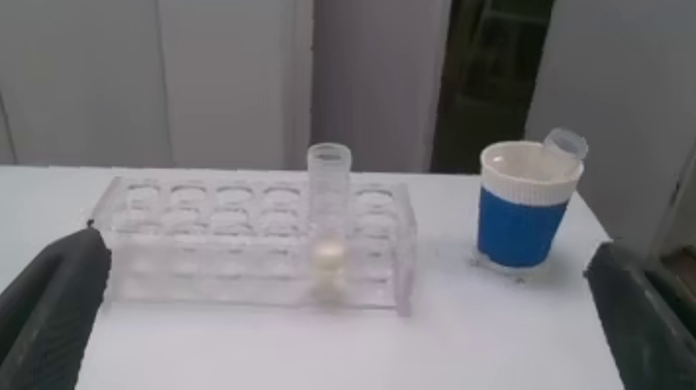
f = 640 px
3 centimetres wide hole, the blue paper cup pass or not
no
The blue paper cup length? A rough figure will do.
I'd put the blue paper cup at 10 centimetres.
